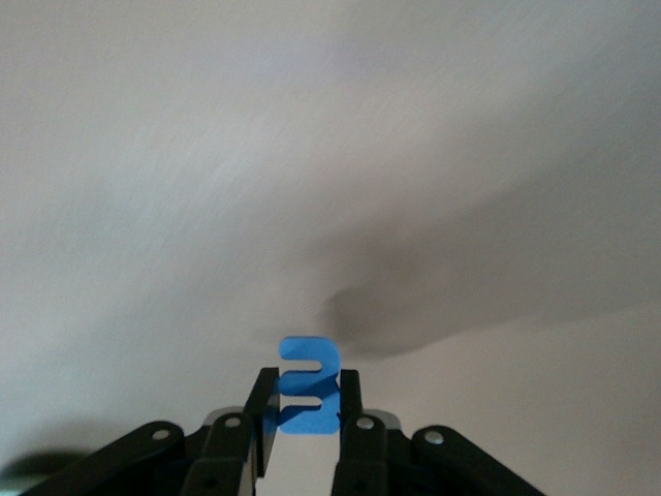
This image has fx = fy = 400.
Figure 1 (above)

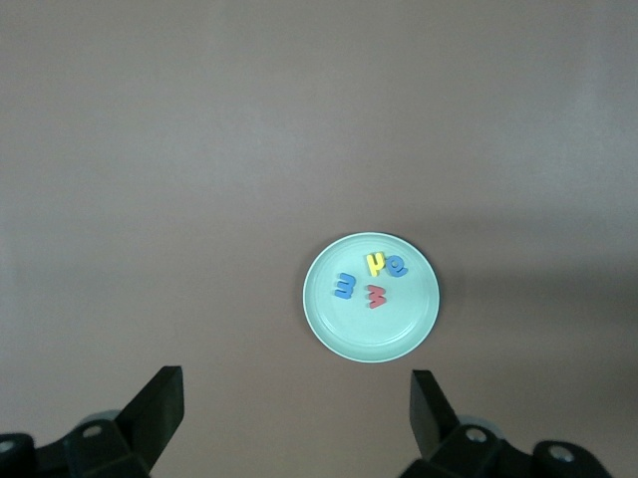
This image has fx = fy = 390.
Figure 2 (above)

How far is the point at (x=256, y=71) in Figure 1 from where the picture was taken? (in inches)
5.9
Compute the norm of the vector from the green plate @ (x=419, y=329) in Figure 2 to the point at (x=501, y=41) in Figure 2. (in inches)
16.5
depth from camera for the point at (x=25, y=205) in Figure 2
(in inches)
24.5
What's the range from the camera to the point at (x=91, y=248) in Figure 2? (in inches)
24.5
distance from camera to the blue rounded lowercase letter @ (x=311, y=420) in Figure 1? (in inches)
5.9
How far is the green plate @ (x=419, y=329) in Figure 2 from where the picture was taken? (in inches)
22.6
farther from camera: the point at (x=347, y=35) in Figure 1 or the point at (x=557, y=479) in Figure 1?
point at (x=557, y=479) in Figure 1
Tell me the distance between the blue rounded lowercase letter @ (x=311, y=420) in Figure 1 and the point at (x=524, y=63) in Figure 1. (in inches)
5.9
